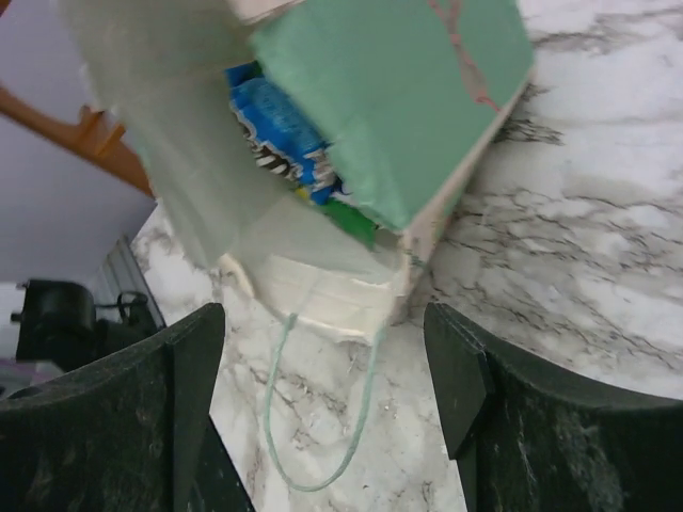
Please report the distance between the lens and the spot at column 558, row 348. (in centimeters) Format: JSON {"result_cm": 25.5}
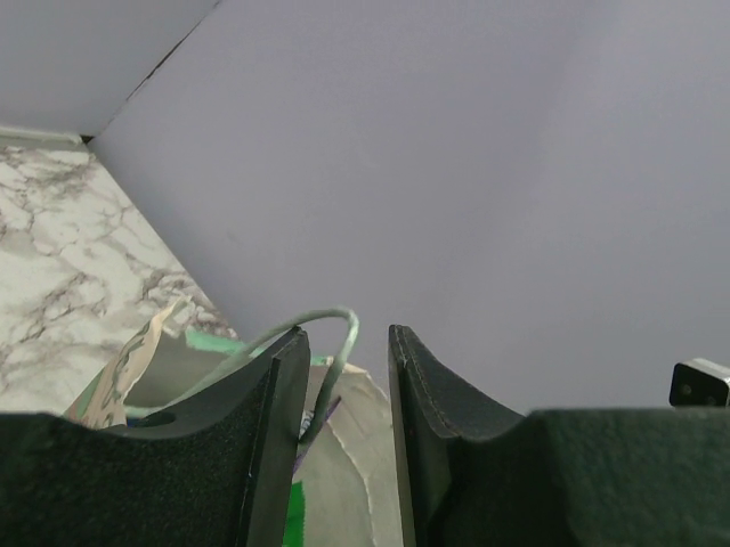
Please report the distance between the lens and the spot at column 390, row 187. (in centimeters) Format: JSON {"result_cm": 64.0}
